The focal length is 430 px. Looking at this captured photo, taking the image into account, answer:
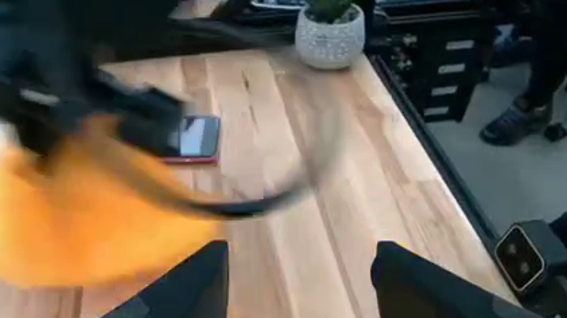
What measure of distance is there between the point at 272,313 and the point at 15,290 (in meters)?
0.225

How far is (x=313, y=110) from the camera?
1.840 ft

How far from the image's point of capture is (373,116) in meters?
0.555

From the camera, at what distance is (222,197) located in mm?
446

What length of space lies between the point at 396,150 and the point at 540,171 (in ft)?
3.934

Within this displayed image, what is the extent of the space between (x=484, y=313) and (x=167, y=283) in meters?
0.054

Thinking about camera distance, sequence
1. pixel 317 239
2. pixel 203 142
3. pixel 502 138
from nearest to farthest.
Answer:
pixel 317 239 → pixel 203 142 → pixel 502 138

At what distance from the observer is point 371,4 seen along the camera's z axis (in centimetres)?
64.2

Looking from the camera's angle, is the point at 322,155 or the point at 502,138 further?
the point at 502,138

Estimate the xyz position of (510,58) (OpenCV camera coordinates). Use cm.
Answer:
(89.3, -39.6, 176.4)

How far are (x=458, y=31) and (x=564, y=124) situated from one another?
1099mm

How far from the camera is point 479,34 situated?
2.421 feet

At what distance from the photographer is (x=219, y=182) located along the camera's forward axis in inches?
18.19

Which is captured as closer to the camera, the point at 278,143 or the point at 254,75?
the point at 278,143

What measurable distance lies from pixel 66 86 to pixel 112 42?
62 millimetres

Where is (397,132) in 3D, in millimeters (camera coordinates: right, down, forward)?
(138, -31, 533)

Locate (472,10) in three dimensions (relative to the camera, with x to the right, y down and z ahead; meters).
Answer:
(0.311, -0.244, 0.739)

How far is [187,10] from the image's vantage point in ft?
2.412

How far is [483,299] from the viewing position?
74 millimetres

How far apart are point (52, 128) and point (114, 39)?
0.368 ft

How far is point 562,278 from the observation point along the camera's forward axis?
331mm

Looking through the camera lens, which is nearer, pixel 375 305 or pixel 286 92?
pixel 375 305

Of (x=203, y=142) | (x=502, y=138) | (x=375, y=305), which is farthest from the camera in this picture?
(x=502, y=138)
